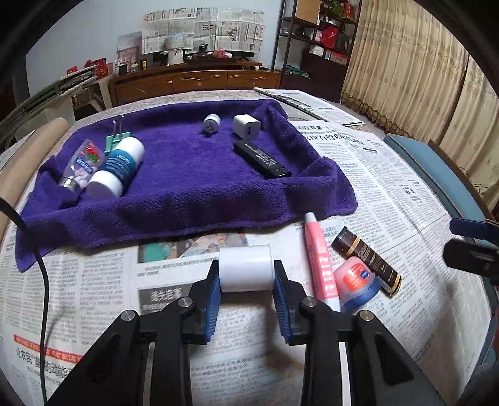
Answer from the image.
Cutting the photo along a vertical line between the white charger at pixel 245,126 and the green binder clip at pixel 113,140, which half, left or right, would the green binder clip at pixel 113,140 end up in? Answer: left
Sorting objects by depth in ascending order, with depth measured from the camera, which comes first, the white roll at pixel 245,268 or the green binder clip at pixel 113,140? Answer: the white roll
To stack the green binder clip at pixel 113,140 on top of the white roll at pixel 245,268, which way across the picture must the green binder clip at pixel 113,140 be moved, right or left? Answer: right
